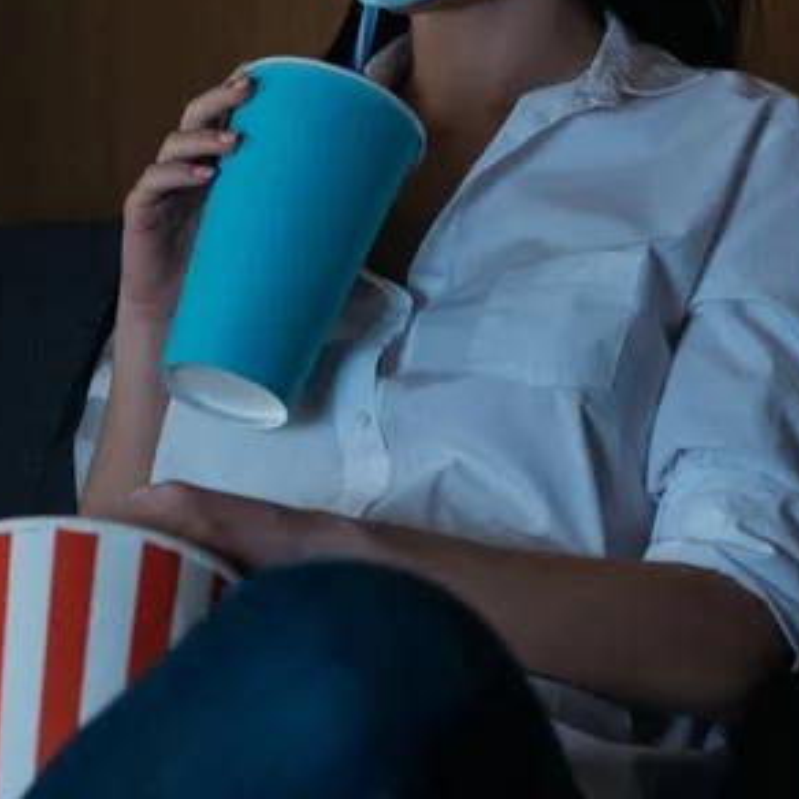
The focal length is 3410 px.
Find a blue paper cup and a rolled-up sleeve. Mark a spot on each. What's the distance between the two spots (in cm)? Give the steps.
Blue paper cup: at (285, 236), depth ≈ 154.7 cm
Rolled-up sleeve: at (773, 384), depth ≈ 160.3 cm
Difference across the image ≈ 24.1 cm
Depth difference = 160.3 - 154.7 = 5.6 cm
Straight-line distance = √(difference across the image² + depth difference²) = √(24.1² + 5.6²) = 24.7 cm
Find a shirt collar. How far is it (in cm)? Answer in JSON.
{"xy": [592, 86], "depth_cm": 173.9}
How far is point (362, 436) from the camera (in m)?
1.696
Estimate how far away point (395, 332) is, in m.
1.707
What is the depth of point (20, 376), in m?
2.053
